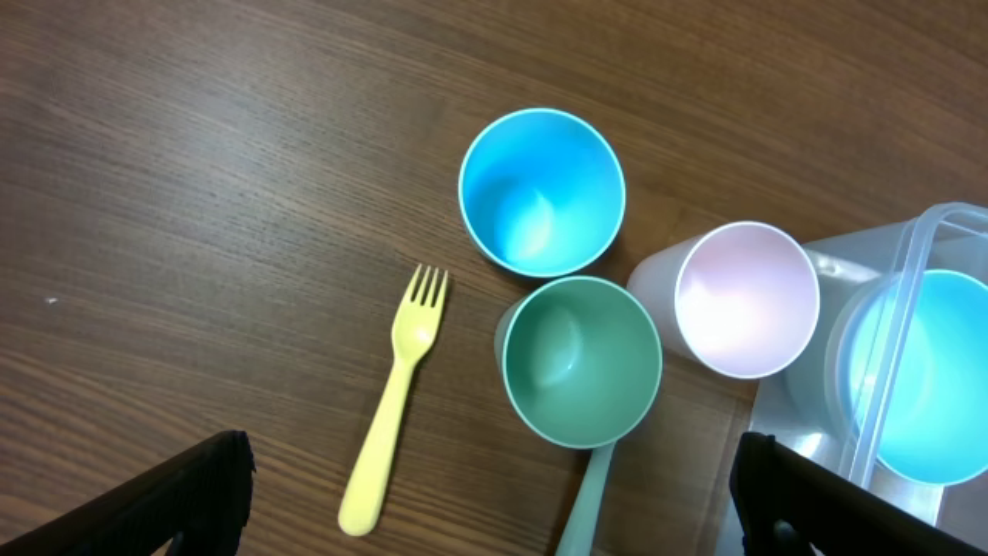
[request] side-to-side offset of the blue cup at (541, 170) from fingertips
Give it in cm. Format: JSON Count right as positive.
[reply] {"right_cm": 2.6}
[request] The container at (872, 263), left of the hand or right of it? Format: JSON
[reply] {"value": "right"}
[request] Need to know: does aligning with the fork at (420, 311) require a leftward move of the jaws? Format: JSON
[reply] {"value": true}
